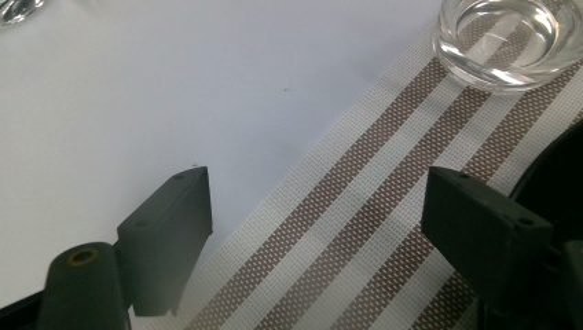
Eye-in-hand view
The distance between the camera and the point at x=227, y=43 comes out to 18.6 cm.
Straight-line distance, the point at x=439, y=18 to the point at x=227, y=43: 12.4 cm.
Depth-wise, the point at x=46, y=52 exceeds the point at x=439, y=18 by 4.6 cm.
By my estimate, the point at x=349, y=90 is 16.2 cm from the camera.
Going straight from the point at x=316, y=307 to the point at x=338, y=158 covers 6.9 cm.
The picture puts the point at x=316, y=307 at a depth of 12.9 cm.
Comparing the point at x=488, y=270 with the point at x=338, y=158, the object at greater depth is the point at x=338, y=158.
